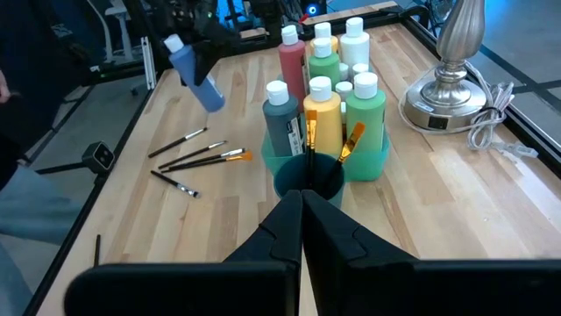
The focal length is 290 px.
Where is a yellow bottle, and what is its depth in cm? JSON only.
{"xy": [322, 101], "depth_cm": 35.9}
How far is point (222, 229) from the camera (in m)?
0.424
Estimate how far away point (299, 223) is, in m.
0.077
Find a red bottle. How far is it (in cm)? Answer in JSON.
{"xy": [293, 46], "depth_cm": 50.1}
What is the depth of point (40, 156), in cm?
227.7
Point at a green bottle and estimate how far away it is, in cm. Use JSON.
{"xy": [322, 62], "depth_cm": 44.6}
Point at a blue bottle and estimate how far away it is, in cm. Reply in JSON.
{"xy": [207, 93], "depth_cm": 58.0}
